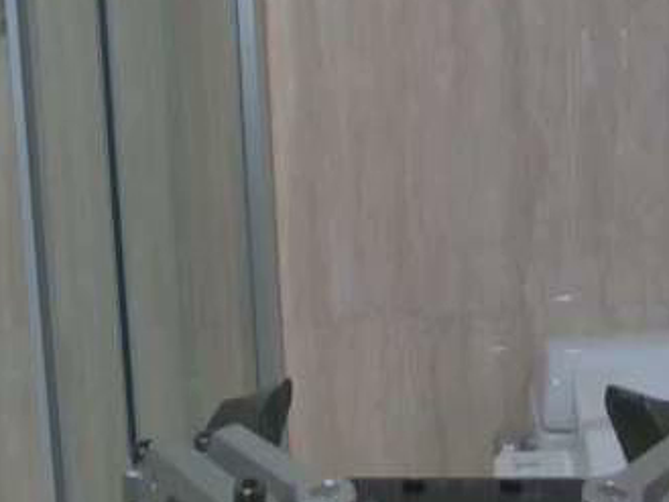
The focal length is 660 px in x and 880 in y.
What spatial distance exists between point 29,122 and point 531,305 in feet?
2.174

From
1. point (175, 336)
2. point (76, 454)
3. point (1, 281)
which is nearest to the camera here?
point (76, 454)

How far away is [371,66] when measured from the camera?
37.46 inches

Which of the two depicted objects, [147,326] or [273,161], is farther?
[273,161]

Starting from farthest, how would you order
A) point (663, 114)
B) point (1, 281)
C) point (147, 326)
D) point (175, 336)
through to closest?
point (1, 281), point (663, 114), point (175, 336), point (147, 326)

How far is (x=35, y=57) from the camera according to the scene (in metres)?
0.560

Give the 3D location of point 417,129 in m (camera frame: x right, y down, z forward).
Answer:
(0.120, -0.133, 0.946)

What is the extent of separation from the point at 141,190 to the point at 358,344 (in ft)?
1.353

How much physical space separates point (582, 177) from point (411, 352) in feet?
1.025

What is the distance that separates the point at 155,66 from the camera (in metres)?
0.717

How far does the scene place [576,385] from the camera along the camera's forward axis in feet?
2.422

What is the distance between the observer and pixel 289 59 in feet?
3.185

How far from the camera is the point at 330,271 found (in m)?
0.980

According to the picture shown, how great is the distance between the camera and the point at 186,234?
80.5cm

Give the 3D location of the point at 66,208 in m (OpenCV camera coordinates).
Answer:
(-0.218, -0.027, 0.571)

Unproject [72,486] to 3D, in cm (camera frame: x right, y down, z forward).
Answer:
(-20.5, 13.9, 56.1)

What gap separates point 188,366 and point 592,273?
0.557 meters

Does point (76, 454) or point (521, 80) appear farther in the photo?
point (521, 80)

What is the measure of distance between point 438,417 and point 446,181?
257mm

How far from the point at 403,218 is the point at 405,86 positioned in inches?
5.68

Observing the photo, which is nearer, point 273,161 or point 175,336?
point 175,336

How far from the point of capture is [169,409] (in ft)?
2.456

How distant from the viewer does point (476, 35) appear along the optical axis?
921 millimetres
